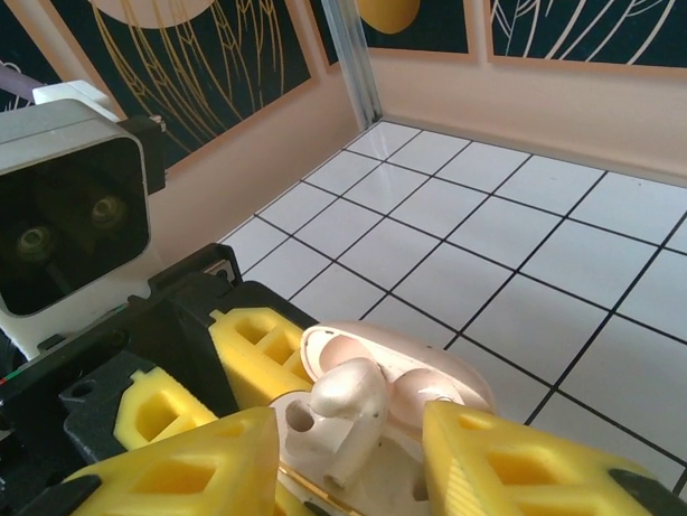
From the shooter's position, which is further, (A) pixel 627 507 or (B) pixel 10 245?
(B) pixel 10 245

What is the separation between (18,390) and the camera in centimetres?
11.4

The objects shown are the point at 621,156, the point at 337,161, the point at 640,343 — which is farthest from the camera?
the point at 337,161

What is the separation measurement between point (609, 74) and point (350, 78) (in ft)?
1.451

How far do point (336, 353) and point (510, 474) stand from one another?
5.3 cm

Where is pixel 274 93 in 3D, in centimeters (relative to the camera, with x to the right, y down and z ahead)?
(-11.7, -27.9, 75.0)

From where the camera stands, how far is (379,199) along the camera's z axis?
64.6 cm

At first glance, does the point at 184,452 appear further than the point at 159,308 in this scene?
No

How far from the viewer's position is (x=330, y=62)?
0.799 meters

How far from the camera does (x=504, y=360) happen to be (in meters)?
0.409

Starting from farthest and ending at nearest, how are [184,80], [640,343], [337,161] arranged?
[337,161]
[184,80]
[640,343]

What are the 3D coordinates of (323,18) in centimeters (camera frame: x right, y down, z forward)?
(-3.4, -41.1, 75.9)

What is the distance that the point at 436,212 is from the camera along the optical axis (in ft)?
1.933

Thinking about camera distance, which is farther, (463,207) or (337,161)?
(337,161)

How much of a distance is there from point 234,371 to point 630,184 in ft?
1.810

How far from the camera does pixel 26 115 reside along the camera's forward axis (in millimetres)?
101

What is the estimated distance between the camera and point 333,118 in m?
0.844

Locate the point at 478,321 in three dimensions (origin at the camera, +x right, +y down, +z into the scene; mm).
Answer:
(137, 65, 448)

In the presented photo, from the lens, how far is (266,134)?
0.765 m

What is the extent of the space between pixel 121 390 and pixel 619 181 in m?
0.583

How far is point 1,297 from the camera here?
100 mm

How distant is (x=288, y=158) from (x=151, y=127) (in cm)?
69.7

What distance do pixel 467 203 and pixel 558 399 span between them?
0.288 m
